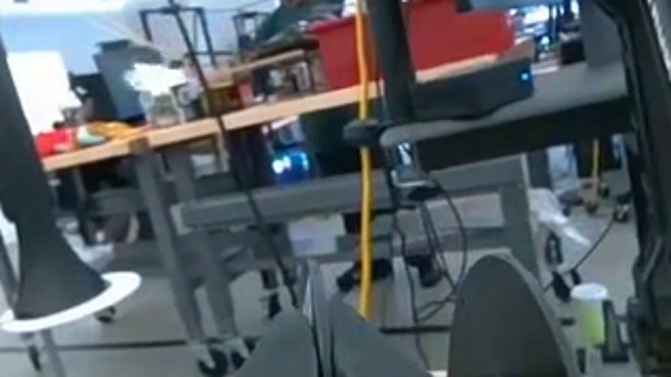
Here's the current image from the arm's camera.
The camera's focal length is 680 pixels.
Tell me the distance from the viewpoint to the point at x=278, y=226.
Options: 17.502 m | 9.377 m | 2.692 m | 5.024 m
2.692 m
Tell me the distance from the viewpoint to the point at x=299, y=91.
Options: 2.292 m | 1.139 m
2.292 m
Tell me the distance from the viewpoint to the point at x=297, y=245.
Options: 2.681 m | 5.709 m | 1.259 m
2.681 m
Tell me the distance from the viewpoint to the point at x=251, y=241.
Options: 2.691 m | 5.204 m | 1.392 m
2.691 m
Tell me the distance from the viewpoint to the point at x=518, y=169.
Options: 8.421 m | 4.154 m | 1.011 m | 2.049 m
2.049 m
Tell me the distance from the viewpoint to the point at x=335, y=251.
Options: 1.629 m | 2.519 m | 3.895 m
2.519 m
